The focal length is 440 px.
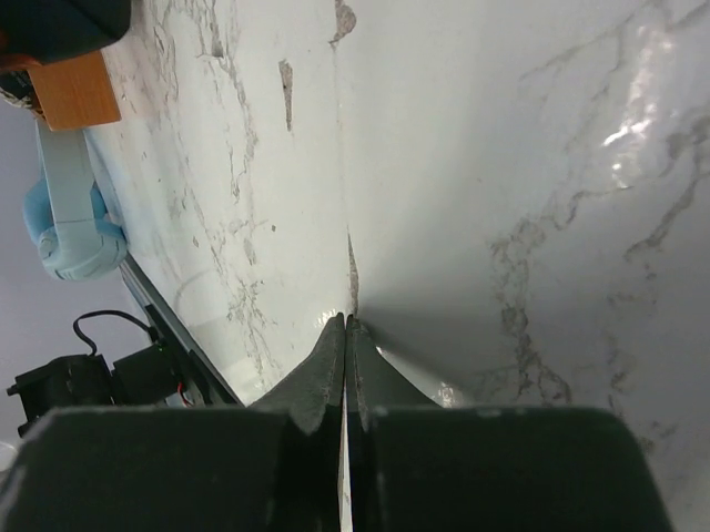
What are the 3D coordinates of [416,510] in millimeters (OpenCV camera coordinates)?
(4, 17, 29)

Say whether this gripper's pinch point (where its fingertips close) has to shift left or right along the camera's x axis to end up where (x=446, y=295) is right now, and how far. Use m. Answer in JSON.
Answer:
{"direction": "right", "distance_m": 0.026}

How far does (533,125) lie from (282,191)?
103 millimetres

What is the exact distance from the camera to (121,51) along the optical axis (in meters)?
0.27

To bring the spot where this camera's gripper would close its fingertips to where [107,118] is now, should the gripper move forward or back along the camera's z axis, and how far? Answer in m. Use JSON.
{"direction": "forward", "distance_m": 0.181}

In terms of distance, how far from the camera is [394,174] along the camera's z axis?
0.11 m

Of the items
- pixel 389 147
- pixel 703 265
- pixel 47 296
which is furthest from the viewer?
pixel 47 296

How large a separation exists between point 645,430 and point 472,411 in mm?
66

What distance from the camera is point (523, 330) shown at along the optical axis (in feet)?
0.31

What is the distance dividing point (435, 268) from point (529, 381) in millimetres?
34

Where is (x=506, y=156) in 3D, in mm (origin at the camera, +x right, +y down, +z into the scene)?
(29, -21, 83)

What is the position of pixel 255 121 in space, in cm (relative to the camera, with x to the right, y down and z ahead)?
(-3.6, -5.4, 15.9)

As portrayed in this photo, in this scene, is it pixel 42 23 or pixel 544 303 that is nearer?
pixel 544 303

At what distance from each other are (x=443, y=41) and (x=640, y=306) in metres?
0.06

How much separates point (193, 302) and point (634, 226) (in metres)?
0.34

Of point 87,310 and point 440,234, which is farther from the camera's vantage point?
point 87,310

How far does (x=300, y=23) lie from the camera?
0.389 feet

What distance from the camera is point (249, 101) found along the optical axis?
158 millimetres

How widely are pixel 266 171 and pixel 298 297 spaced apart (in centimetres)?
5.4

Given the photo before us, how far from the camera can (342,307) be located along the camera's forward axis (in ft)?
0.51

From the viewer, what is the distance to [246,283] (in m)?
0.23

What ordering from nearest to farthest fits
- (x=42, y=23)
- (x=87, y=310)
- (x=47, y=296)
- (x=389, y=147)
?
(x=389, y=147)
(x=42, y=23)
(x=47, y=296)
(x=87, y=310)

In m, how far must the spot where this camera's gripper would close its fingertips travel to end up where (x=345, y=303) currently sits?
0.009

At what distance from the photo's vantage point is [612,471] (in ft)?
0.10

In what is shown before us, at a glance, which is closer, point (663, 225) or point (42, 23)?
point (663, 225)

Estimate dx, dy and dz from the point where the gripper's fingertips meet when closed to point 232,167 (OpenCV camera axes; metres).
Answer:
(-0.051, -0.065, 0.043)

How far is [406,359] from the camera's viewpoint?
13.5cm
